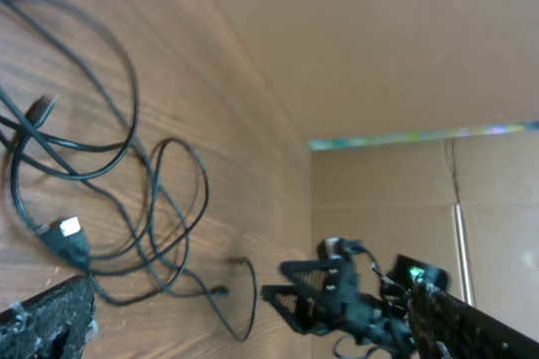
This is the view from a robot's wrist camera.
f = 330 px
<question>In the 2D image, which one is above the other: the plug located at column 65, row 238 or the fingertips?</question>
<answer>the plug located at column 65, row 238</answer>
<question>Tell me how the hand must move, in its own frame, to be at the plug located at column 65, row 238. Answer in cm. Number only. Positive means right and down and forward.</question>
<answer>(-16.0, 9.2, 15.1)</answer>
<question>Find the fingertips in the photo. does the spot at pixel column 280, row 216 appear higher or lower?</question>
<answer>higher</answer>
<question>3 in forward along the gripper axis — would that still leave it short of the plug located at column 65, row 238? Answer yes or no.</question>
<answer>yes</answer>
